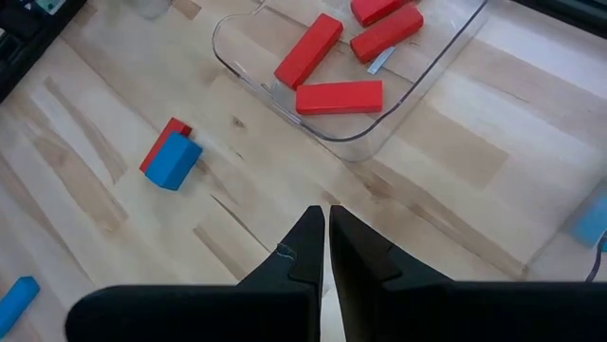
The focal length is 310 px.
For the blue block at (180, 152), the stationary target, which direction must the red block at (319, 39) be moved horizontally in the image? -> left
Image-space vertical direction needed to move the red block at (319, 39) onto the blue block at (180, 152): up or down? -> down
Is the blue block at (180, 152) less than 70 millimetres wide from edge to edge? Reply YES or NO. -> YES
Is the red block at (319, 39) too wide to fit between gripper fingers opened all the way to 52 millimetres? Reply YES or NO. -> NO
